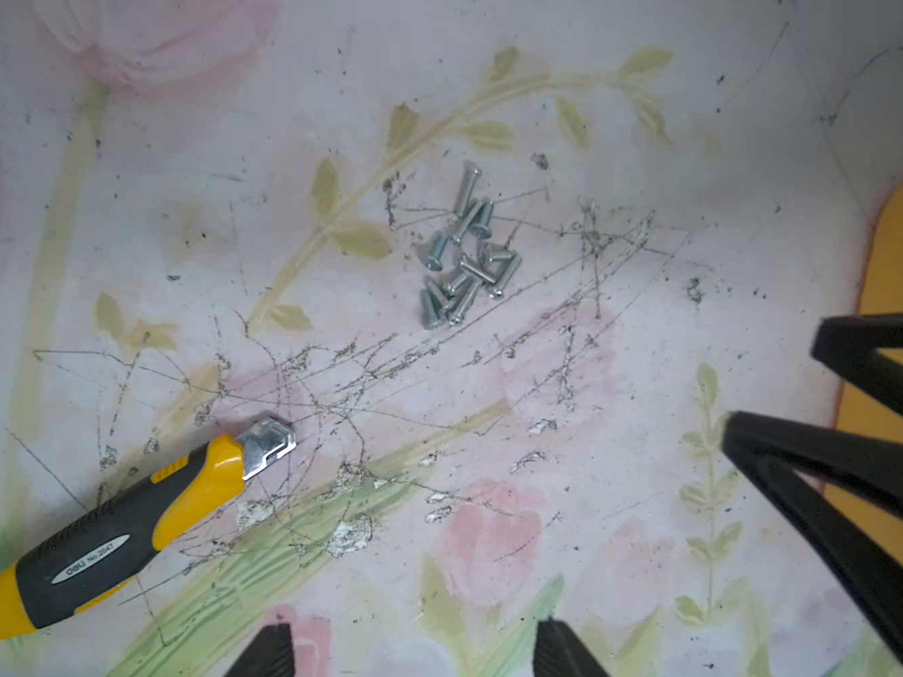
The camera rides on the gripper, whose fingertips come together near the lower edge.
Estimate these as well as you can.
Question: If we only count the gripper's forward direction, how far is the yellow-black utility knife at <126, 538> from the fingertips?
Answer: 9.6 cm

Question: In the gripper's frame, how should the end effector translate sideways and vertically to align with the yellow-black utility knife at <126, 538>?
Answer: 13.2 cm left / 6.1 cm down

